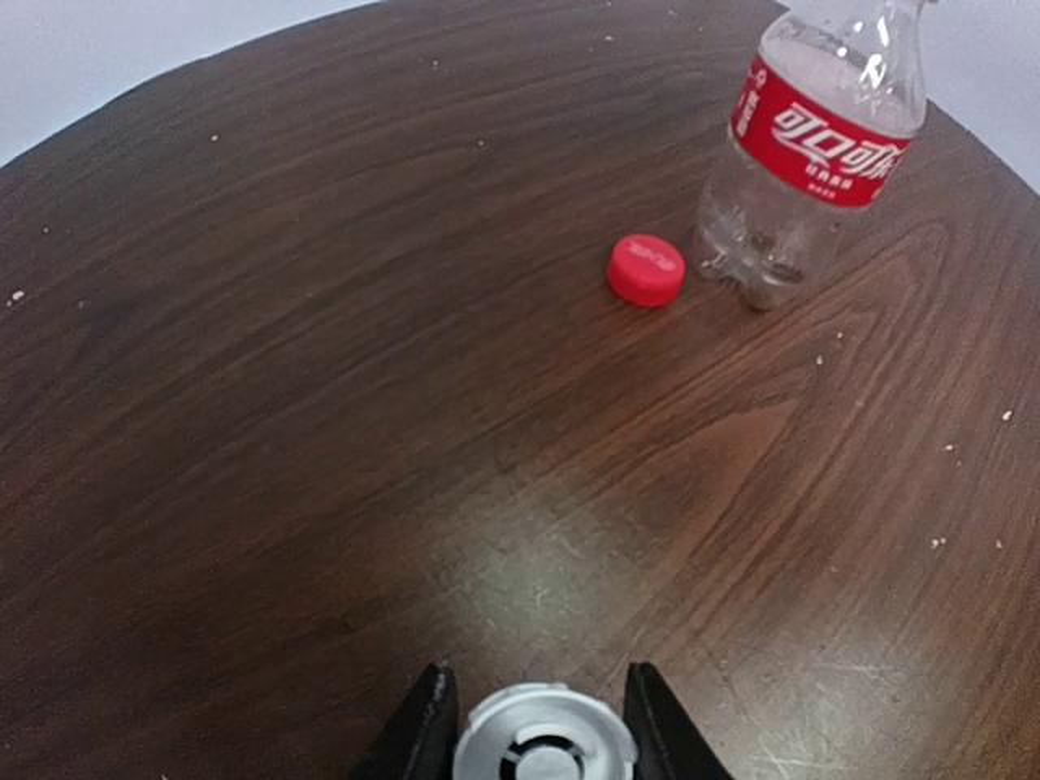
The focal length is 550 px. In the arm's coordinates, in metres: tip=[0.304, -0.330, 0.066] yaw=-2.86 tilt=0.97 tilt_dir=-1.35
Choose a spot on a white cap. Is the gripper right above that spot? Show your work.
White cap: pixel (537, 730)
Going straight down, the gripper lands at: (540, 689)
Gap right in the picture ~ -0.002 m
Gap up in the picture ~ -0.007 m
Picture right, in the arm's axes = (cos(yaw), sin(yaw)) = (cos(-2.86), sin(-2.86)) = (-0.961, -0.278)
Picture up, in the arm's axes = (-sin(yaw), cos(yaw)) = (0.278, -0.961)
Move = gap right * picture right + gap up * picture up = -0.002 * (-0.961, -0.278) + (-0.007) * (0.278, -0.961) = (0.000, 0.007) m
Goal = tip + move = (0.304, -0.330) + (0.000, 0.007) = (0.304, -0.323) m
Distance to move = sqrt(0.000**2 + 0.007**2) = 0.007 m
Lined up (within 0.02 m)? 0.007 < 0.02, so yes
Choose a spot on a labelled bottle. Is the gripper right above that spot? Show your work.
Labelled bottle: pixel (832, 106)
Going straight down, the gripper lands at: (540, 689)
Gap right in the picture ~ 0.083 m
Gap up in the picture ~ 0.142 m
Picture right, in the arm's axes = (cos(yaw), sin(yaw)) = (cos(-2.86), sin(-2.86)) = (-0.961, -0.278)
Picture up, in the arm's axes = (-sin(yaw), cos(yaw)) = (0.278, -0.961)
Move = gap right * picture right + gap up * picture up = 0.083 * (-0.961, -0.278) + 0.142 * (0.278, -0.961) = (-0.040, -0.160) m
Goal = tip + move = (0.304, -0.330) + (-0.040, -0.160) = (0.264, -0.490) m
Distance to move = sqrt((-0.040)**2 + (-0.160)**2) = 0.165 m
Lined up (within 0.02 m)? 0.165 >= 0.02, so no
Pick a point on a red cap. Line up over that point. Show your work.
Red cap: pixel (647, 267)
Going straight down, the gripper lands at: (540, 689)
Gap right in the picture ~ 0.044 m
Gap up in the picture ~ 0.149 m
Picture right, in the arm's axes = (cos(yaw), sin(yaw)) = (cos(-2.86), sin(-2.86)) = (-0.961, -0.278)
Picture up, in the arm's axes = (-sin(yaw), cos(yaw)) = (0.278, -0.961)
Move = gap right * picture right + gap up * picture up = 0.044 * (-0.961, -0.278) + 0.149 * (0.278, -0.961) = (-0.001, -0.155) m
Goal = tip + move = (0.304, -0.330) + (-0.001, -0.155) = (0.303, -0.485) m
Distance to move = sqrt((-0.001)**2 + (-0.155)**2) = 0.155 m
Lined up before moving (within 0.02 m)? 0.155 >= 0.02, so no
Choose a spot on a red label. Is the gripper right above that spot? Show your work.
Red label: pixel (821, 153)
Going straight down, the gripper lands at: (540, 689)
Gap right in the picture ~ 0.085 m
Gap up in the picture ~ 0.139 m
Picture right, in the arm's axes = (cos(yaw), sin(yaw)) = (cos(-2.86), sin(-2.86)) = (-0.961, -0.278)
Picture up, in the arm's axes = (-sin(yaw), cos(yaw)) = (0.278, -0.961)
Move = gap right * picture right + gap up * picture up = 0.085 * (-0.961, -0.278) + 0.139 * (0.278, -0.961) = (-0.043, -0.157) m
Goal = tip + move = (0.304, -0.330) + (-0.043, -0.157) = (0.261, -0.487) m
Distance to move = sqrt((-0.043)**2 + (-0.157)**2) = 0.163 m
Lined up (within 0.02 m)? 0.163 >= 0.02, so no
